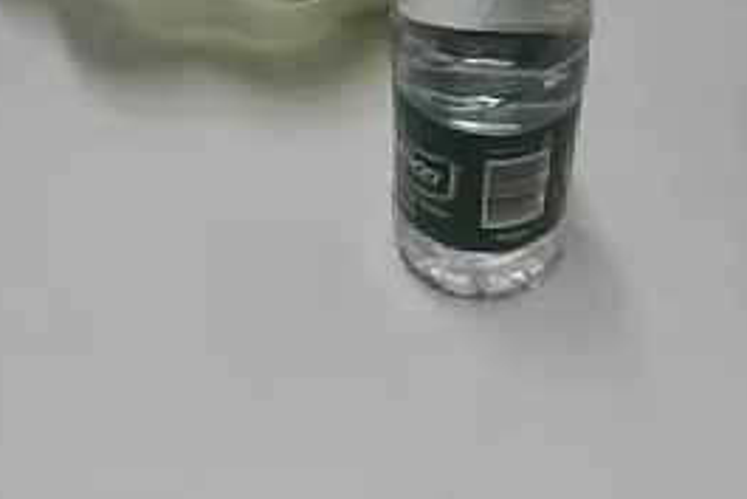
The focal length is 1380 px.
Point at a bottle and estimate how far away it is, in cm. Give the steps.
Location: (491, 12)
Edges: (396, 23), (588, 38)
Size in the image = sqrt((588 - 396)^2 + (38 - 23)^2) = 193 px
Physical size ≈ 5.4 cm
Depth = focal length * physical size / size in the image = 1380 * 5.4 / 193 = 38.6 cm
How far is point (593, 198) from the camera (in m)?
0.494
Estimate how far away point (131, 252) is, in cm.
46.1
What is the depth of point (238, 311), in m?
0.448
